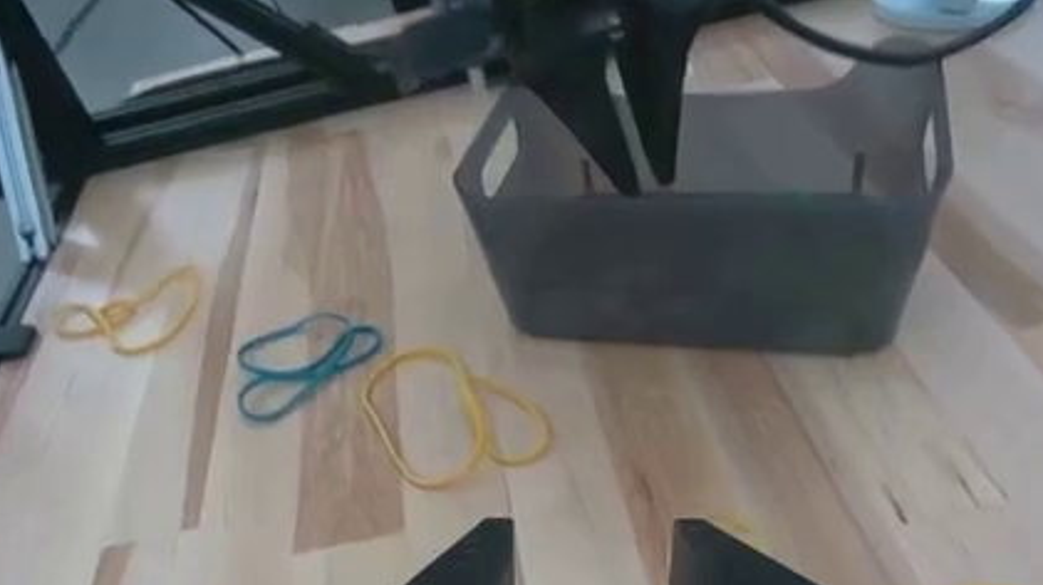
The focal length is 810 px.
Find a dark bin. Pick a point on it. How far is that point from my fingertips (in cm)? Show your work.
Where the fingertips would meet: at (599, 550), depth ≈ 10.9 cm
Dark bin: at (766, 256), depth ≈ 30.6 cm
Ahead = object depth - fingertip depth = 30.6 - 10.9 = 19.7 cm
Right of the fingertips ≈ 8.3 cm
Down from the fingertips ≈ -7.8 cm
Distance = √(ahead² + right² + down²) = √(19.7² + 8.3² + (-7.8)²) = 22.8 cm
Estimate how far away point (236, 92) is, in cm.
62.9
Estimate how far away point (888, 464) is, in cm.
30.4
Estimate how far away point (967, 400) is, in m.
0.318
